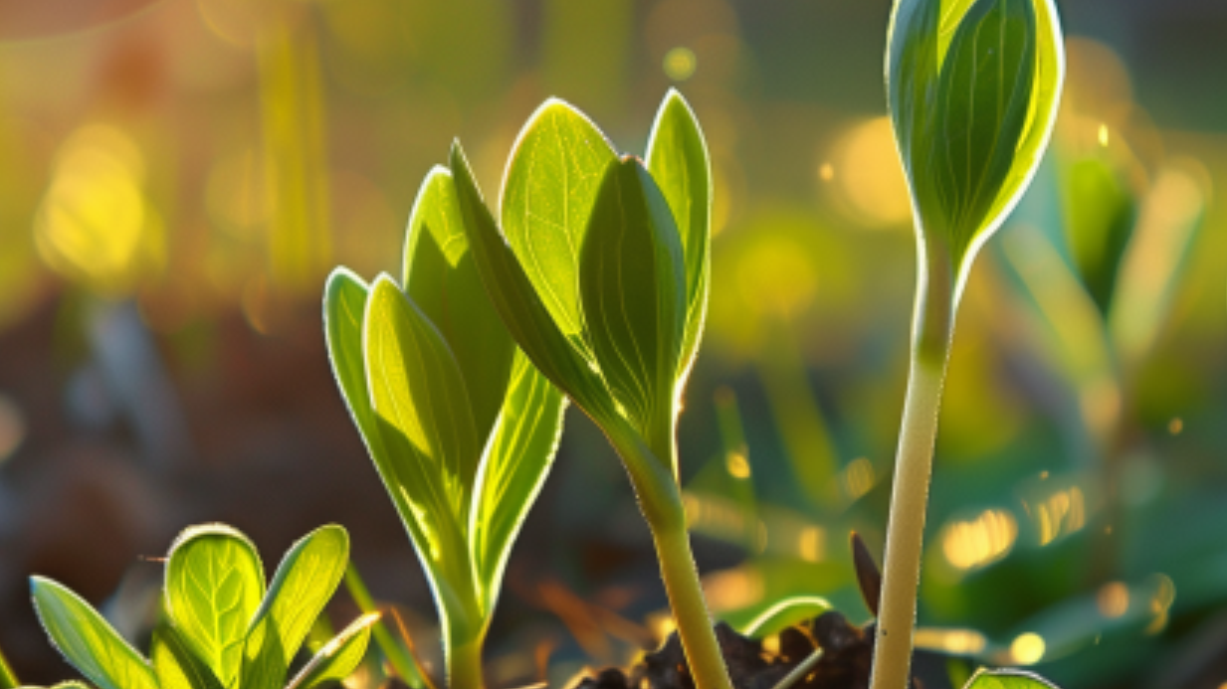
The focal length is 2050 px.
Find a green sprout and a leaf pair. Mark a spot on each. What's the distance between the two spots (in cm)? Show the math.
Green sprout: pixel (959, 198), depth ≈ 17.4 cm
Leaf pair: pixel (446, 407), depth ≈ 18.4 cm
Offset across the image ≈ 4.9 cm
Depth offset = 18.4 - 17.4 = 1.0 cm
Total distance = sqrt(offset across the image^2 + depth offset^2) = sqrt(4.9^2 + 1.0^2) = 5.0 cm
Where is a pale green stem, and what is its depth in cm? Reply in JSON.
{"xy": [903, 556], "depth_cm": 17.5}
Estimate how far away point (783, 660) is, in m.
0.211
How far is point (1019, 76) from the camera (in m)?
0.170
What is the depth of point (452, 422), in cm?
18.5
